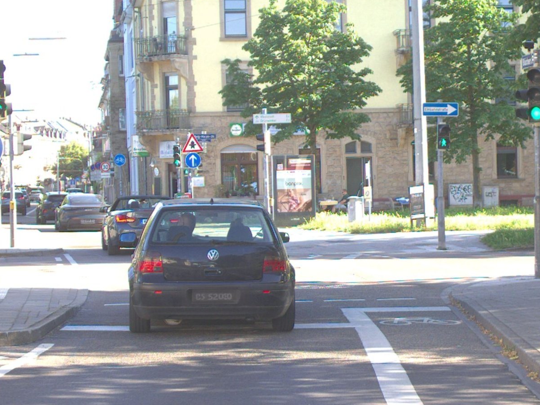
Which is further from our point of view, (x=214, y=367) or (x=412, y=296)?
(x=412, y=296)

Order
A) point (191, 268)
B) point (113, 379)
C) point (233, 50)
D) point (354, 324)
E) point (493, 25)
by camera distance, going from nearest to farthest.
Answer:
1. point (113, 379)
2. point (191, 268)
3. point (354, 324)
4. point (493, 25)
5. point (233, 50)

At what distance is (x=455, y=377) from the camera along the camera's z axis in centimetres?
1228

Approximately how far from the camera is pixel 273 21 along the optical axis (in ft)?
243

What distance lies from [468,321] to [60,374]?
6066 millimetres

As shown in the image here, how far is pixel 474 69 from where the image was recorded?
61.2 metres

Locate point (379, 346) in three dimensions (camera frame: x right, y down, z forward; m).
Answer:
(1.03, 1.35, 14.51)

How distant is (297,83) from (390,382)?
49.1m

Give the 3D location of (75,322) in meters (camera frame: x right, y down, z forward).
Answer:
(-2.09, 1.28, 16.62)

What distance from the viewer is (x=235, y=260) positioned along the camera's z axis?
1498cm

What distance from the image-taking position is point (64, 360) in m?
13.5

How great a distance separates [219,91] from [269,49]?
13413 mm

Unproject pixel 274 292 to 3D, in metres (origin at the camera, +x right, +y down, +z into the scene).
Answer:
(0.05, 0.86, 14.87)

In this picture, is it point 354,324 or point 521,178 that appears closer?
point 354,324

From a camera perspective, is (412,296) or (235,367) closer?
(235,367)

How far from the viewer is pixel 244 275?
589 inches

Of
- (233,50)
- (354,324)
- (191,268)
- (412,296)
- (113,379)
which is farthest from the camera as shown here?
(233,50)

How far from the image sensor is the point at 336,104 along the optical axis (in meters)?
61.2

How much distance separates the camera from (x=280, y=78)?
59862 mm

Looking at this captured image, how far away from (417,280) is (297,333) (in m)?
7.99

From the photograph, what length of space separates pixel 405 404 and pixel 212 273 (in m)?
4.44

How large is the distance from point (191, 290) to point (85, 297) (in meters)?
5.81

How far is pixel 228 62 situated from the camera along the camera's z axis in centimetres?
7400
